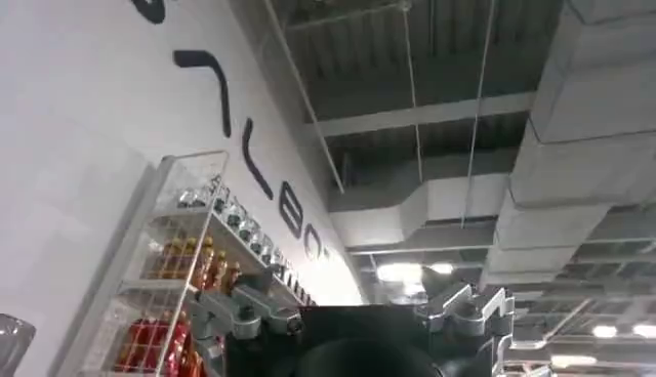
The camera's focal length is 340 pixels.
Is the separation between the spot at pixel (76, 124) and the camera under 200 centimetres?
yes
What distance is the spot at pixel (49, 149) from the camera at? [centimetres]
Seen from the camera, the spot at pixel (49, 149) lies at a depth of 93.9 centimetres.
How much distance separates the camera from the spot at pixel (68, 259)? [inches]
Measured from the camera, the spot at pixel (68, 259) is 37.8 inches away.
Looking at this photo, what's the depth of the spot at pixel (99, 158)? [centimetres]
The spot at pixel (99, 158) sits 108.5 centimetres from the camera.
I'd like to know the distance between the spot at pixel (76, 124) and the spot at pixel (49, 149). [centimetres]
The actual distance between the spot at pixel (76, 124) and the spot at pixel (49, 149) is close to 11.7 centimetres.
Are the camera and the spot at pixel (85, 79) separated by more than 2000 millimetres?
no
